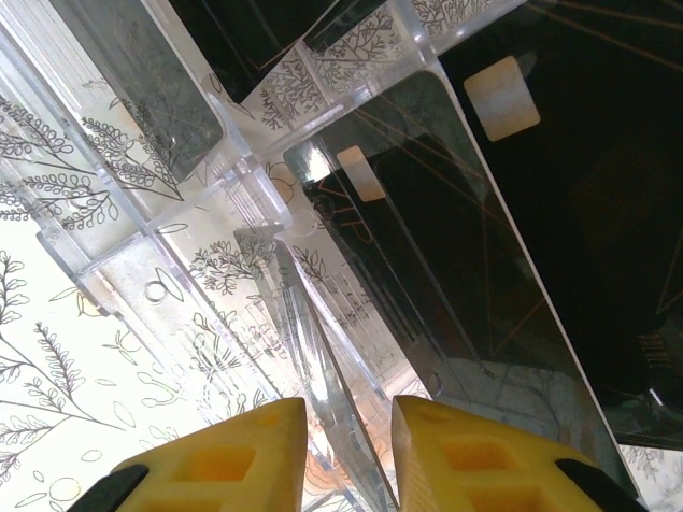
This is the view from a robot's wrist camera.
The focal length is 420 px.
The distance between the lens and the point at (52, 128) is 12.4 centimetres.
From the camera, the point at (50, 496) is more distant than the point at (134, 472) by 7.7 centimetres.
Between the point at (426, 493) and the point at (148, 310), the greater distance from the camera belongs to the point at (148, 310).
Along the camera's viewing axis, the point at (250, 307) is 14.8 centimetres out.
